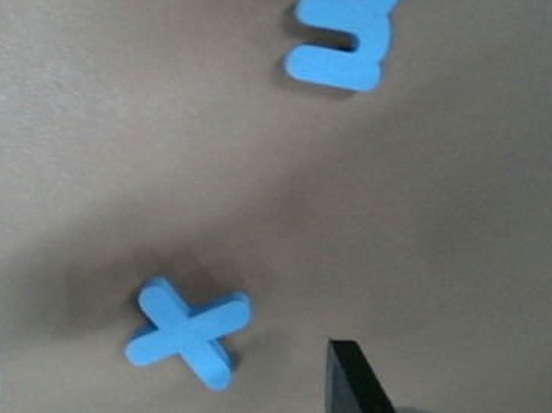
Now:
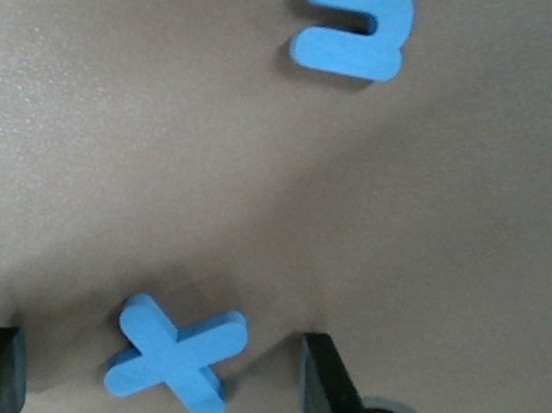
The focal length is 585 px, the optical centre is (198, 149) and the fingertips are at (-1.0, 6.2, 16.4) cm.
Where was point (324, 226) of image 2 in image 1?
[316, 217]
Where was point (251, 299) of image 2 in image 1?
[253, 281]
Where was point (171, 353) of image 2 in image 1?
[183, 328]
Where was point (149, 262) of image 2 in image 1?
[163, 248]
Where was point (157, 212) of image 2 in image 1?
[170, 206]
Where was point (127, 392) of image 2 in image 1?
[145, 362]
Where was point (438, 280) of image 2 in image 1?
[417, 263]
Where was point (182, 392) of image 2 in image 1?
[194, 362]
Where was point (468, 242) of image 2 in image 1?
[443, 230]
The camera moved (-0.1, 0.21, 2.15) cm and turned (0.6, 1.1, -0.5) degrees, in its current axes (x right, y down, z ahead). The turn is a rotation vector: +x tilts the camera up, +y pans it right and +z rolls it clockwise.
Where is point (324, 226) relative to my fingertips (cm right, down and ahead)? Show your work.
In image 1: (316, 217)
Lens distortion: small
Without the rotation = (316, 217) rotated by (-0.6, -1.1, 0.5) degrees = (304, 224)
Shift in x = 304 − 324 = -20 px
Pixels from centre = 304 − 198 = 106 px
Depth = (focal length × move right − pixels from centre × move ahead) / shift = (585 × (-0.1) − 106 × 2.15) / (-20) = (-58.5 − 227.9) / (-20) = -286.4 / (-20) = 14.3 cm
Right of the camera = (x − centre x) × depth / focal length = (324 − 198) × 14.3 / 585 = 3.1 cm
Down from the camera = (y − centre y) × depth / focal length = (226 − 149) × 14.3 / 585 = 1.9 cm
From the fingertips = (right, down, depth) − fingertips = (3.1, 1.9, 14.3) − (-1.0, 6.2, 16.4) = (4.1, -4.3, -2.1) cm
Would closing now pinch that exact spot? no
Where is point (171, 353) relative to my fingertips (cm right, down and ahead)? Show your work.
In image 1: (183, 328)
Lens distortion: small
Without the rotation = (183, 328) rotated by (-0.6, -1.1, 0.5) degrees = (170, 335)
Shift in y = 335 − 353 = -18 px
Pixels from centre = 335 − 149 = 186 px
Depth = (focal length × move down − pixels from centre × move ahead) / shift = (585 × 0.21 − 186 × 2.15) / (-18) = (122.85 − 399.9) / (-18) = -277.05 / (-18) = 15.4 cm
Right of the camera = (x − centre x) × depth / focal length = (171 − 198) × 15.4 / 585 = -0.7 cm
Down from the camera = (y − centre y) × depth / focal length = (353 − 149) × 15.4 / 585 = 5.4 cm
From the fingertips = (right, down, depth) − fingertips = (-0.7, 5.4, 15.4) − (-1.0, 6.2, 16.4) = (0.3, -0.8, -1.0) cm
Would closing now pinch that exact spot? yes
